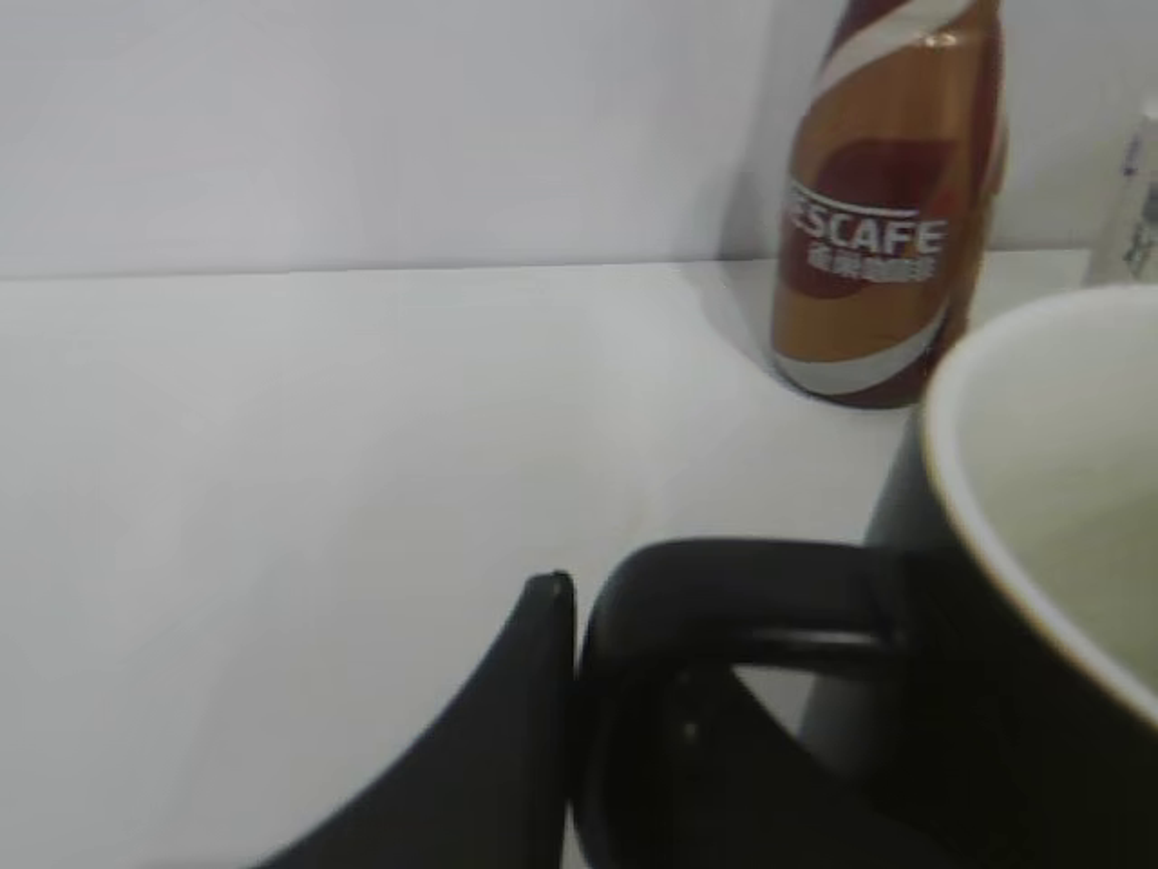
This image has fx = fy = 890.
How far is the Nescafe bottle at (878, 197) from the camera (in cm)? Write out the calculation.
Actual size ≈ 5.2 cm
Edge pixels: (787, 187), (990, 211)
Apparent size = √((990 - 787)² + (211 - 187)²) = 204 px
Depth = focal length · actual size / apparent size = 890 · 5.2 / 204 = 22.7 cm
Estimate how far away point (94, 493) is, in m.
0.243
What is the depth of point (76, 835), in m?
0.164
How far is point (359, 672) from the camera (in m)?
0.192
